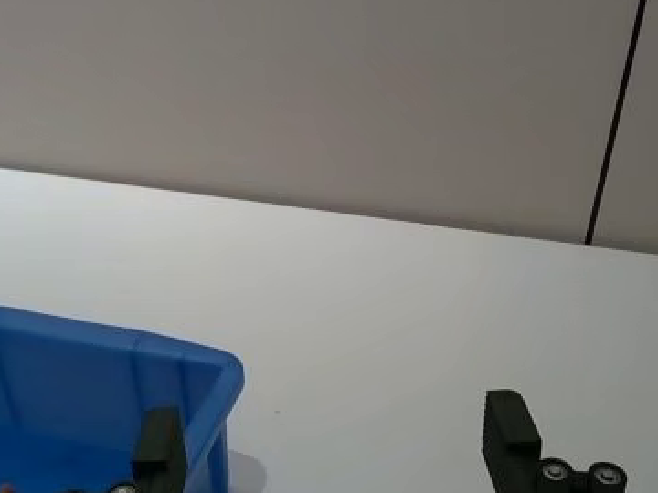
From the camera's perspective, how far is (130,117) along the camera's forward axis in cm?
56.9

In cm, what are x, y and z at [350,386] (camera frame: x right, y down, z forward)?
(1.2, 7.8, 40.5)

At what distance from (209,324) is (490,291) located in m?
0.19

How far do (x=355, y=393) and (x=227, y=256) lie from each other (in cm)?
15.7

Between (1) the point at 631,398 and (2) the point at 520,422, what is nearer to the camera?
(2) the point at 520,422

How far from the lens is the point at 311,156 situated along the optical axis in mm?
553

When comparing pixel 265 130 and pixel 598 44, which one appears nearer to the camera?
pixel 598 44

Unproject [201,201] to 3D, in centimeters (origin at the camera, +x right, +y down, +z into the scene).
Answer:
(-10.1, -3.6, 56.9)

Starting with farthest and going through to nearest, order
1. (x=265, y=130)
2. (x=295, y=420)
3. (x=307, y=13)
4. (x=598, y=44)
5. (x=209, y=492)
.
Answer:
(x=265, y=130), (x=307, y=13), (x=598, y=44), (x=295, y=420), (x=209, y=492)

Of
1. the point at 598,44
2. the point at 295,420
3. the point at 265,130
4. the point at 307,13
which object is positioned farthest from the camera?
the point at 265,130

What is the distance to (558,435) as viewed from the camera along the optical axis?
1.236ft

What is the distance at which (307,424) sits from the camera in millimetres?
380

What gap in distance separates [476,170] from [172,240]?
22.7 centimetres

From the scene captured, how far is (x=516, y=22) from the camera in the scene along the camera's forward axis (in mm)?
466

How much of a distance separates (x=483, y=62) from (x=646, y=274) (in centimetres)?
18.3

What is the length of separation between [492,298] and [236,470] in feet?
0.68

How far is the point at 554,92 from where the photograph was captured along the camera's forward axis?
1.588ft

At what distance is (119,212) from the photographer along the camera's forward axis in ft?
1.82

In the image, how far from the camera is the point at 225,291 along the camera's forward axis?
476 mm

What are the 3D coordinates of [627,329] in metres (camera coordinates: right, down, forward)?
(0.185, 0.051, 0.449)

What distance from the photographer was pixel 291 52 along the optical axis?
512mm

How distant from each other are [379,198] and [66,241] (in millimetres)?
235

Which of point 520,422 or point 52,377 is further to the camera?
point 52,377
